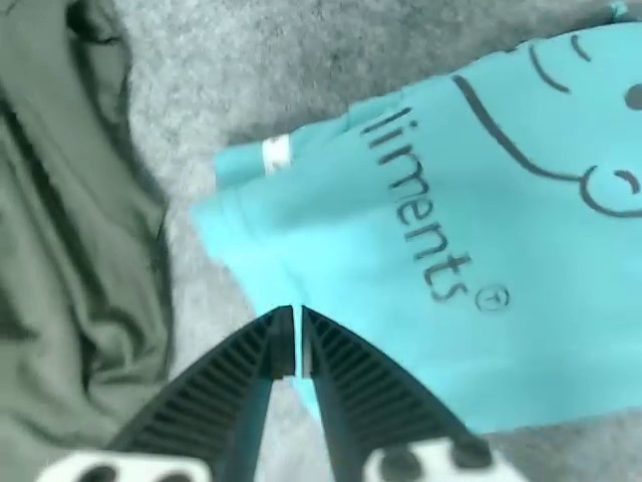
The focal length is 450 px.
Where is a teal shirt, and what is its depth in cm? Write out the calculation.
Position in the image: (459, 221)
Edge pixels: (410, 86), (479, 430)
Span in pixels = √((479 - 410)² + (430 - 86)²) = 351 px
Physical span ≈ 13.6 cm
Depth = focal length × physical span / span in pixels = 450 × 13.6 / 351 = 17.4 cm
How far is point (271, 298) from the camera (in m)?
0.177
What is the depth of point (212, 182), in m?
0.183
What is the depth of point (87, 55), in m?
0.163
